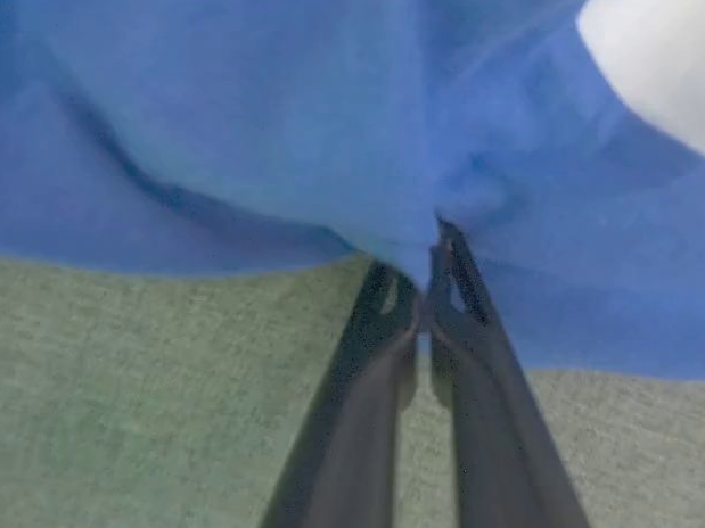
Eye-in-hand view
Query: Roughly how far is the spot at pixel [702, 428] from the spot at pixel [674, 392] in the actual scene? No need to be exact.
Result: approximately 1 centimeter
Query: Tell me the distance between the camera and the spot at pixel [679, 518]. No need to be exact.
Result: approximately 11 centimeters
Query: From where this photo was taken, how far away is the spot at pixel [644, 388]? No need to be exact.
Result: approximately 11 centimeters
